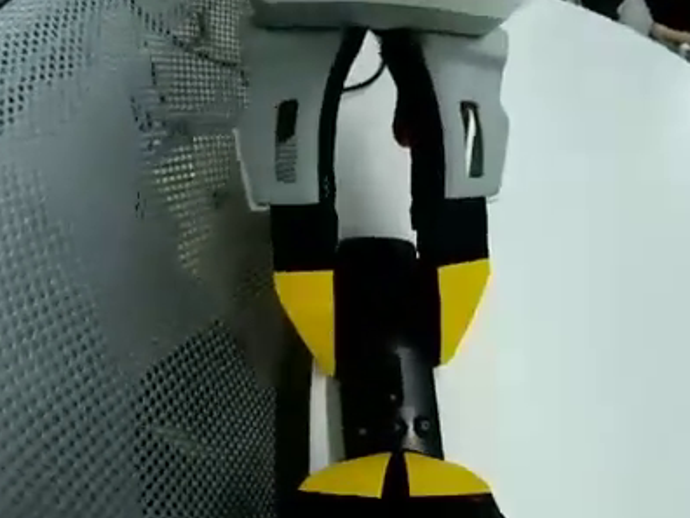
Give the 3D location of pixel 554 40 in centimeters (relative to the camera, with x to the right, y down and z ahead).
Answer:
(26.3, -29.3, 36.2)

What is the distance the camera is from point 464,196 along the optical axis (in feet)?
0.407

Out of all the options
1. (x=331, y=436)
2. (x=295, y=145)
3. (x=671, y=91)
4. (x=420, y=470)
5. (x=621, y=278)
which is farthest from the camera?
(x=671, y=91)

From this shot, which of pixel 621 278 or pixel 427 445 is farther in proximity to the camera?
pixel 621 278

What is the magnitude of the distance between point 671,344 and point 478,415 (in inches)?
5.56

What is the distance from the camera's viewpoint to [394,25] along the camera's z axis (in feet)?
0.305

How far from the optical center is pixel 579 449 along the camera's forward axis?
128 mm

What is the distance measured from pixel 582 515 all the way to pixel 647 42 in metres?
0.881

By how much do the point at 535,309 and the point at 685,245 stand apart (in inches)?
6.75

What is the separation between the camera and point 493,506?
2.61 inches

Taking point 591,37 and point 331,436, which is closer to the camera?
point 331,436

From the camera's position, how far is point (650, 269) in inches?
7.09

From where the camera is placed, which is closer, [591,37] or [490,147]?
[490,147]

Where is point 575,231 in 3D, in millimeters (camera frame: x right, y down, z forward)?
(141, -19, 194)

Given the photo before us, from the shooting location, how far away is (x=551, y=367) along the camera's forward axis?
15.1cm

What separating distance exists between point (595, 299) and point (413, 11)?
0.175m

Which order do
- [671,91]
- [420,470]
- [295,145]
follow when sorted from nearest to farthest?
[420,470] → [295,145] → [671,91]

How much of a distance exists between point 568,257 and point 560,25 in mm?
469

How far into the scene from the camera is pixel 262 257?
19.9 centimetres

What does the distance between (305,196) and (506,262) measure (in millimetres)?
117

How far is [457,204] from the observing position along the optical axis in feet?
0.415

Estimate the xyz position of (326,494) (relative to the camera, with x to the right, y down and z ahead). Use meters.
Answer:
(-0.006, 0.059, 0.079)

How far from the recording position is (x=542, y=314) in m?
0.165
